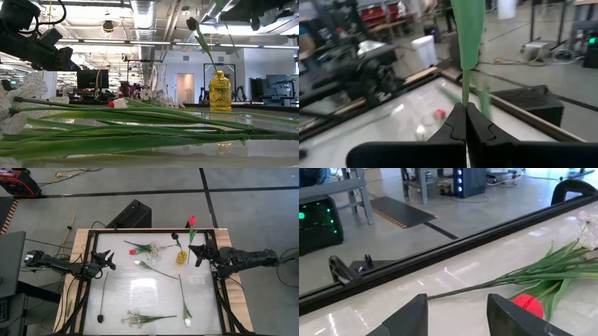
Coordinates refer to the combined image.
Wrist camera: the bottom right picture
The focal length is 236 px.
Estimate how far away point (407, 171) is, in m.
3.125
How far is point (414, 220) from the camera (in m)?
2.599
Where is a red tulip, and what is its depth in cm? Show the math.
Location: (531, 305)
Opposite edges: (517, 296), (543, 311)
Size in pixels = √((543 − 517)² + (311 − 296)²) = 30 px
Physical size ≈ 3.0 cm
Distance = focal length × physical size ÷ size in pixels = 236 × 3.0 ÷ 30 = 23.6 cm
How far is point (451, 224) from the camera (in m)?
2.395
